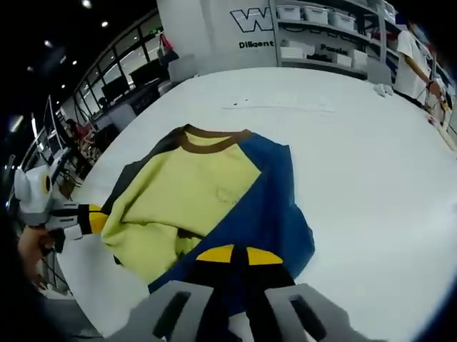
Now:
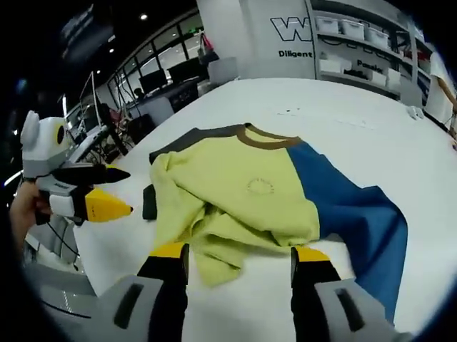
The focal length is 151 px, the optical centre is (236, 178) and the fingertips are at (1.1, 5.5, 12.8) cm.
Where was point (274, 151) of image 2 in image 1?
[223, 152]
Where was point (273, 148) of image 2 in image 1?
[221, 149]
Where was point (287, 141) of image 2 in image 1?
[232, 137]
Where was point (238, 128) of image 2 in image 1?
[180, 135]
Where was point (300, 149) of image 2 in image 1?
[253, 143]
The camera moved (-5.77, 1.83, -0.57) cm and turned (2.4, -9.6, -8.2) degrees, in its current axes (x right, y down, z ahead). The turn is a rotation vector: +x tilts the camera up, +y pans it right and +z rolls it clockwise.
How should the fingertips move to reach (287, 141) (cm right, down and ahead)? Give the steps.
In image 1: (232, 137)
Lens distortion: too large to triangulate
Depth ≈ 26.5 cm
Right of the camera ≈ 9.5 cm
Down from the camera ≈ -6.9 cm
From the fingertips = (right, down, depth) − fingertips = (9.5, -6.9, 26.5) − (1.1, 5.5, 12.8) = (8.4, -12.4, 13.7) cm
Would the fingertips close on that exact spot? no
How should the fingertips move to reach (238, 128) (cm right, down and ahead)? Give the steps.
In image 1: (180, 135)
Lens distortion: too large to triangulate
Depth ≈ 33.4 cm
Right of the camera ≈ 0.5 cm
Down from the camera ≈ -11.5 cm
From the fingertips = (right, down, depth) − fingertips = (0.5, -11.5, 33.4) − (1.1, 5.5, 12.8) = (-0.6, -17.0, 20.6) cm
Would the fingertips close on that exact spot? no
